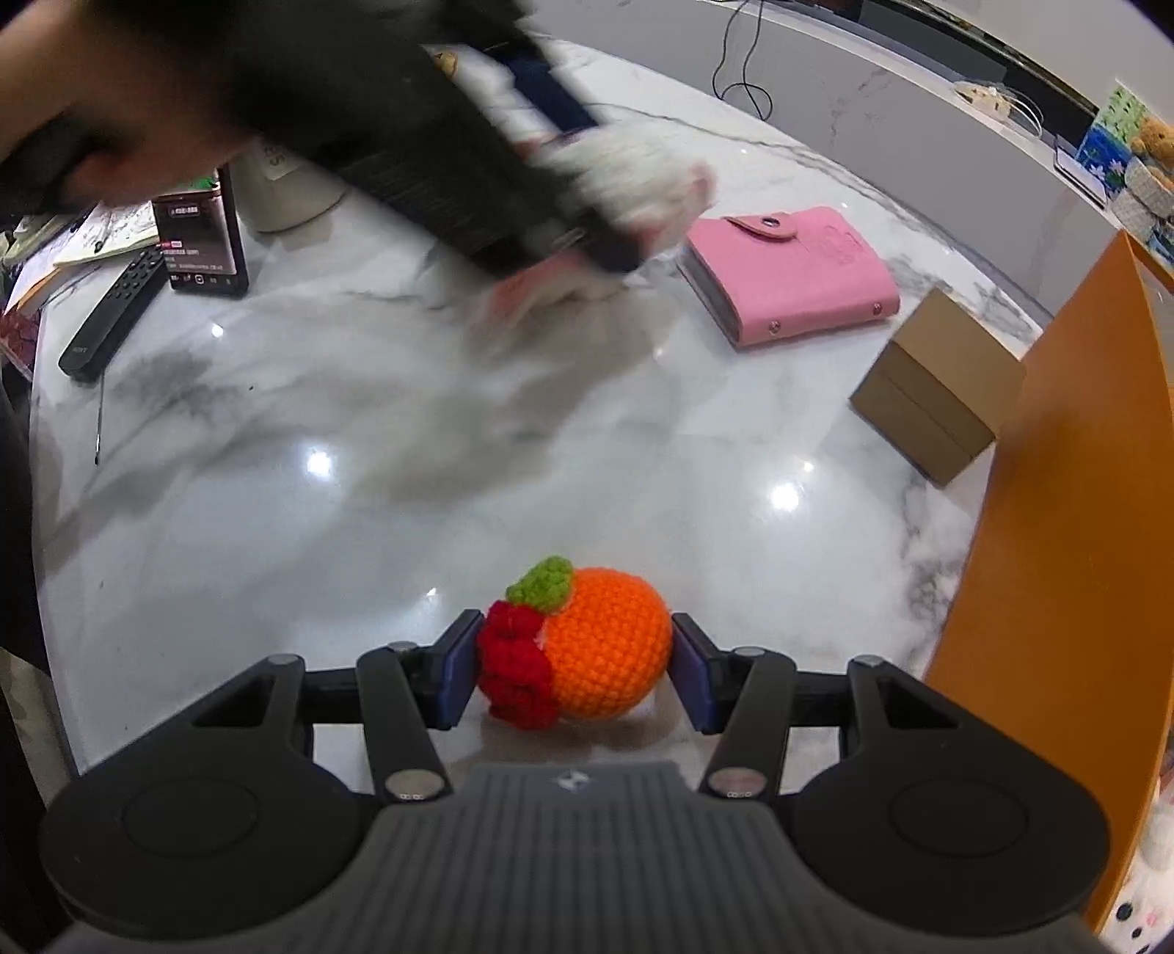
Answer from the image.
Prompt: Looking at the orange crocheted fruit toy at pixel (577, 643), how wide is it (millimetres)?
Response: Width-wise, the orange crocheted fruit toy at pixel (577, 643) comes in at 41 millimetres.

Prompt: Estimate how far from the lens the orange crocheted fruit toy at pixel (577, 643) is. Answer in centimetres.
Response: Relative to the camera, the orange crocheted fruit toy at pixel (577, 643) sits at a depth of 10.8 centimetres.

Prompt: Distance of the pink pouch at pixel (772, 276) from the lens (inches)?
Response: Along the camera's viewing axis, the pink pouch at pixel (772, 276) is 8.7 inches out.

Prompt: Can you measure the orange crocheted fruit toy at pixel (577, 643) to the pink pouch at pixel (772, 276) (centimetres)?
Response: Taking depth into account, the orange crocheted fruit toy at pixel (577, 643) and the pink pouch at pixel (772, 276) are 19.0 centimetres apart.

